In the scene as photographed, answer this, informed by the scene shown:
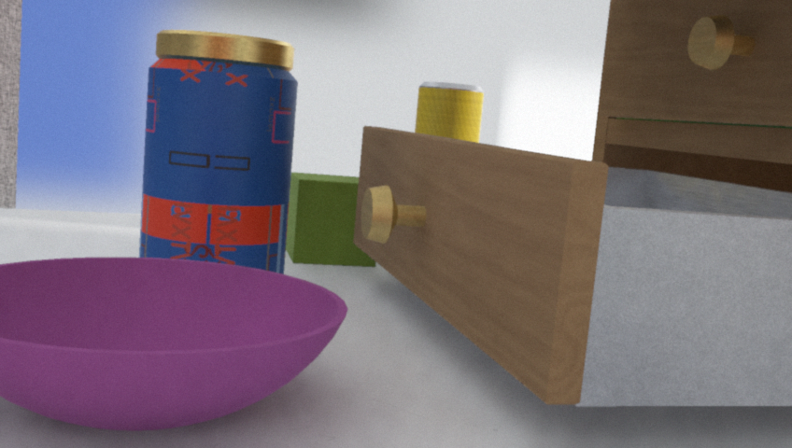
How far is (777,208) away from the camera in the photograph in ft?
1.533

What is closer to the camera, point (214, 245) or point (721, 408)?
point (721, 408)

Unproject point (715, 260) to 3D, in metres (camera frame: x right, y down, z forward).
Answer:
(0.106, 0.012, 0.281)

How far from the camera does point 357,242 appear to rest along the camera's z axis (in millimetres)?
551

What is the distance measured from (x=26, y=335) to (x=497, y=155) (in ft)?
0.613

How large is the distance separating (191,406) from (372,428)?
0.067 meters

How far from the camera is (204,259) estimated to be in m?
0.441

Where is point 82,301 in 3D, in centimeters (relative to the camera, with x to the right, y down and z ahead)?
(-12.5, 3.1, 33.9)

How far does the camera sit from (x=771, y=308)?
0.948 feet

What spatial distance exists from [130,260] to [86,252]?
21.3cm

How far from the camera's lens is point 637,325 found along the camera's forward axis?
27.7cm

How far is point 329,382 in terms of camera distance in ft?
1.091

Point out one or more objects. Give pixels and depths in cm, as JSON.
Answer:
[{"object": "bowl", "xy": [154, 322], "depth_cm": 34.6}, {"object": "block", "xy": [323, 220], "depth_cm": 57.5}]

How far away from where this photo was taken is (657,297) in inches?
10.91

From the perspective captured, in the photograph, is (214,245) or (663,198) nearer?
(214,245)

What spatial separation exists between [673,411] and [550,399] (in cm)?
9.0

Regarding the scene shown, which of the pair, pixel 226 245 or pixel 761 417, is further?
pixel 226 245

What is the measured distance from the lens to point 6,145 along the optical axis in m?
5.123
